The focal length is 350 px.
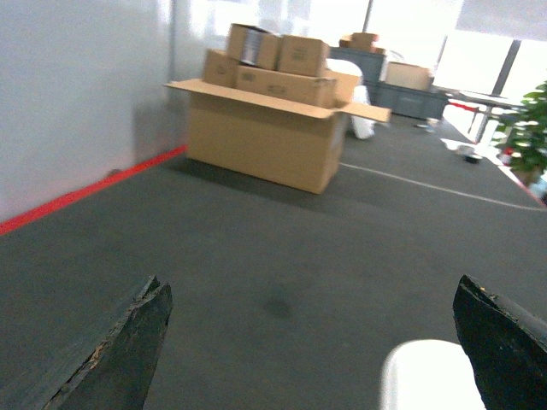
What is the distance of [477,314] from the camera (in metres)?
0.09

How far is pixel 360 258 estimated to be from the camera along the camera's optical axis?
744 mm

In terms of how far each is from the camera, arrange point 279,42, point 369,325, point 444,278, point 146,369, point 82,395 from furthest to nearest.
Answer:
1. point 279,42
2. point 444,278
3. point 369,325
4. point 146,369
5. point 82,395

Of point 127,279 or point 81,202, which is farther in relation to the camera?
point 81,202

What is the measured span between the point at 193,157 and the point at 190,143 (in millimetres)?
45

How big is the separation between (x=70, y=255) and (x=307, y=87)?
0.69 metres

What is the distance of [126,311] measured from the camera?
7.9cm

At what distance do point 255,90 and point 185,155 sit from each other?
1.130 feet

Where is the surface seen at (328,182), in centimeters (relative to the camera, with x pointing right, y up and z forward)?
(15.7, 10.1, 111.7)

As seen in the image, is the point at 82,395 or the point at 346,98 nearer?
the point at 82,395

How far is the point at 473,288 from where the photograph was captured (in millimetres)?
94

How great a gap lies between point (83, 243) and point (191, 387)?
1.245 feet

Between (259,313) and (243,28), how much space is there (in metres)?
0.80

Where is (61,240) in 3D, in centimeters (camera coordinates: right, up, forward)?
(-41.4, -5.1, 65.0)

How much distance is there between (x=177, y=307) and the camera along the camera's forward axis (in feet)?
1.77

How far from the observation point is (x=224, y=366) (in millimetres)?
455

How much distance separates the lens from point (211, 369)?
449 millimetres

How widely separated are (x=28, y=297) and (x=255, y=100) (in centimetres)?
65.0

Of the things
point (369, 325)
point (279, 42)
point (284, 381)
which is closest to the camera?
point (284, 381)

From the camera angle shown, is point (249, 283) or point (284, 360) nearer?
point (284, 360)

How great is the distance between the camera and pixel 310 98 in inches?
36.96

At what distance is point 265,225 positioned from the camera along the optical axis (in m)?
0.81

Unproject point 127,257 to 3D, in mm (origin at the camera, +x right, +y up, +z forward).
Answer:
(-280, -81, 633)
